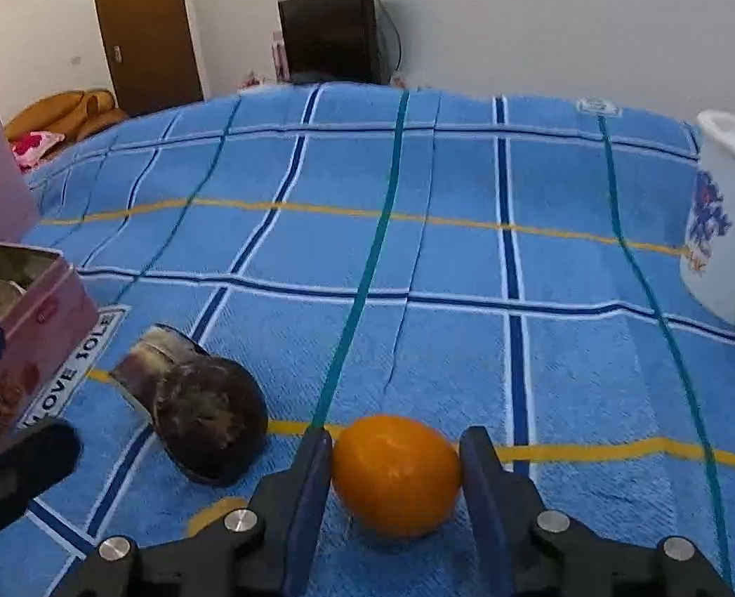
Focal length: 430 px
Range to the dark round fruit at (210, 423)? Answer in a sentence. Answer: From the lens, the dark round fruit at (210, 423) is about 13.1 cm away.
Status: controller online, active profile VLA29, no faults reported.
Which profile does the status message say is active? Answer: The active profile is VLA29.
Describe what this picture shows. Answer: A dark gripper has its two fingers on either side of an orange fruit, with a dark rounded object, a pink box and a white container with a flower design also on the checked cloth.
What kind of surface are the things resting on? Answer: They are resting on a blue cloth with a pattern of crossing lines.
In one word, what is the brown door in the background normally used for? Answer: Entry
